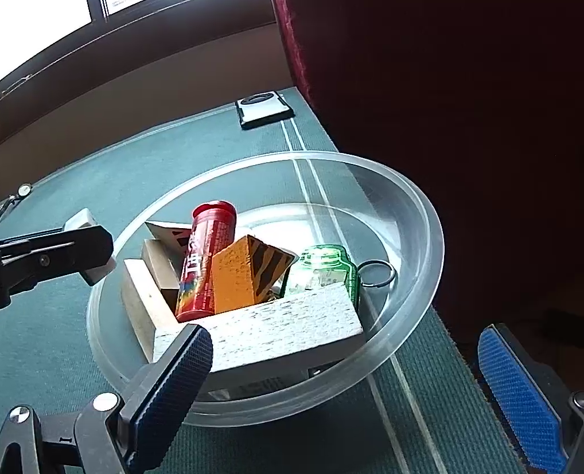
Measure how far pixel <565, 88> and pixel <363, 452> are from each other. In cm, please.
81.2 centimeters.
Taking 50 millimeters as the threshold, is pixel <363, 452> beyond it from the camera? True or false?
True.
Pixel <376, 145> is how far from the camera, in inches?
23.0 inches.
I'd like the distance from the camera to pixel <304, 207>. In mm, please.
286 millimeters.
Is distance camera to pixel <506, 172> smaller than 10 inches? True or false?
False.
